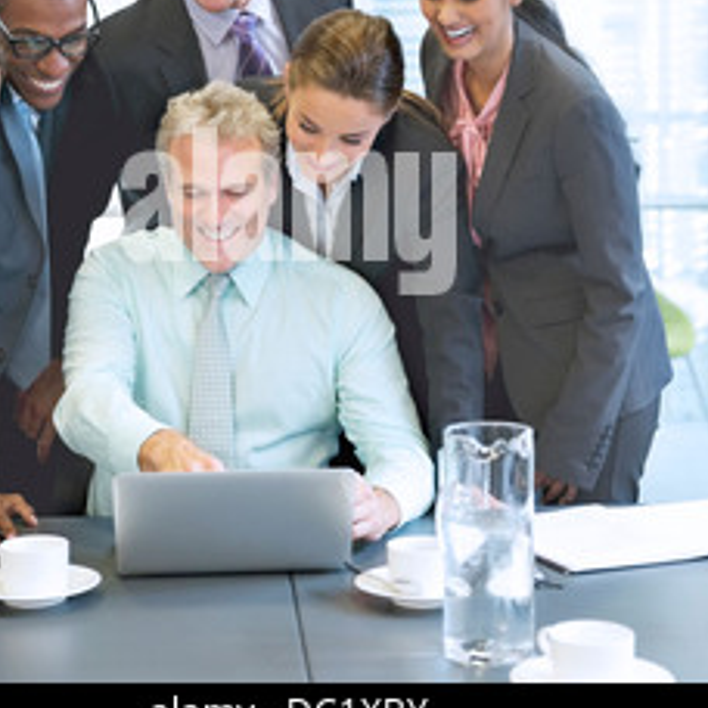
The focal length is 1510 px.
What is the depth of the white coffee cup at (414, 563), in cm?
177.4
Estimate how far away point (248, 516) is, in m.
1.881
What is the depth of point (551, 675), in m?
1.503
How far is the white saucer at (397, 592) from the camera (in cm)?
180.4
